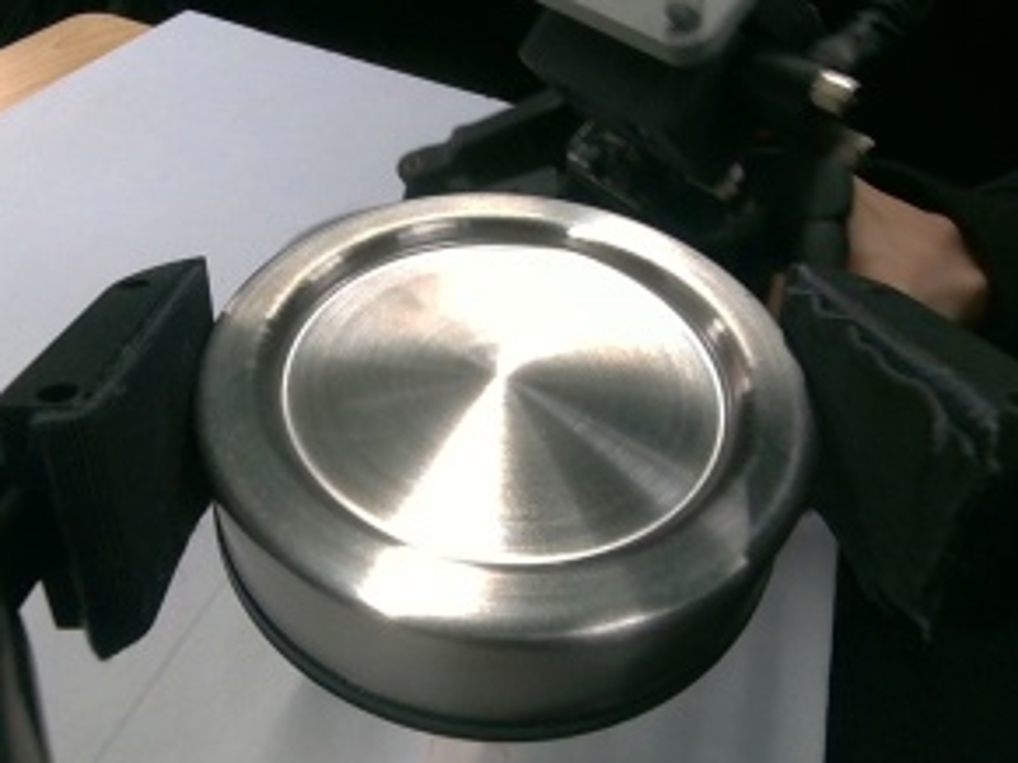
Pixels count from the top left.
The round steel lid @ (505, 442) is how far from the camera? 9.1 centimetres
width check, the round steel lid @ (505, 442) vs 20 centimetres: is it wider No
